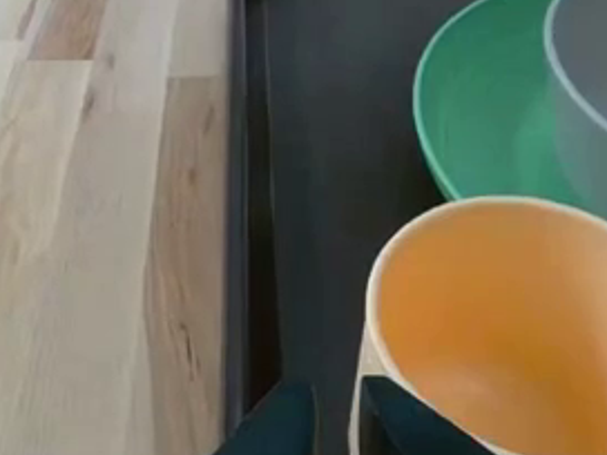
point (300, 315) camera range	295 mm
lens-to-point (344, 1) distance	464 mm
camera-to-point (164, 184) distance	350 mm
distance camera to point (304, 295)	303 mm
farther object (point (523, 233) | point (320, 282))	Point (320, 282)
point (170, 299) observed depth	301 mm
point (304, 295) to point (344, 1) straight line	235 mm
